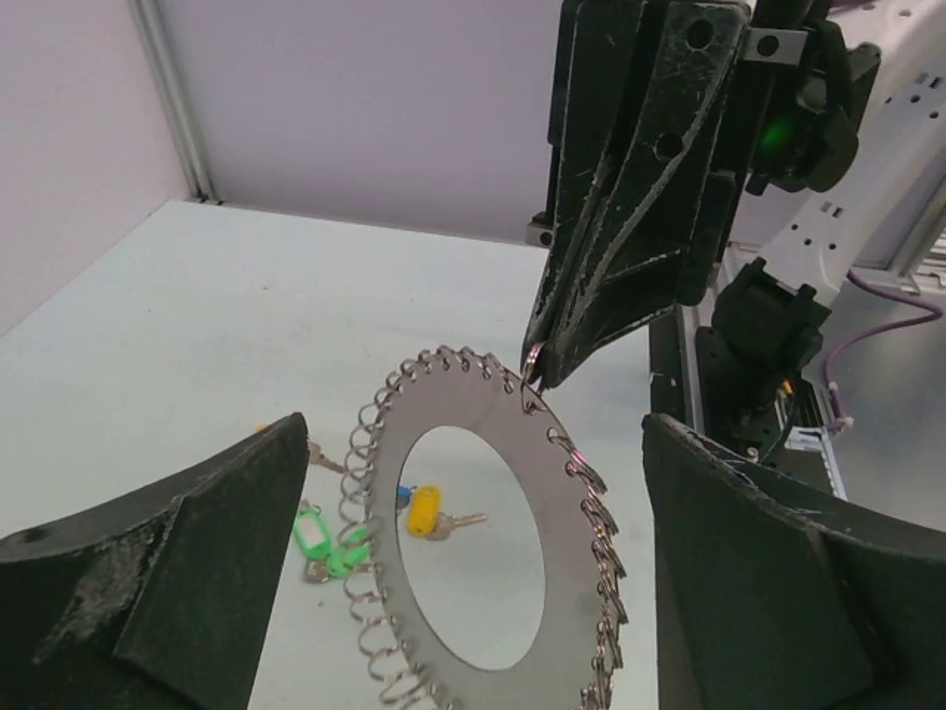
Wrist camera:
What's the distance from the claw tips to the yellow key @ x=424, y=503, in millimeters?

359 mm.

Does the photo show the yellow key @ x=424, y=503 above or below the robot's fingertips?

Below.

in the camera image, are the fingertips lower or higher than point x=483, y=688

Higher.

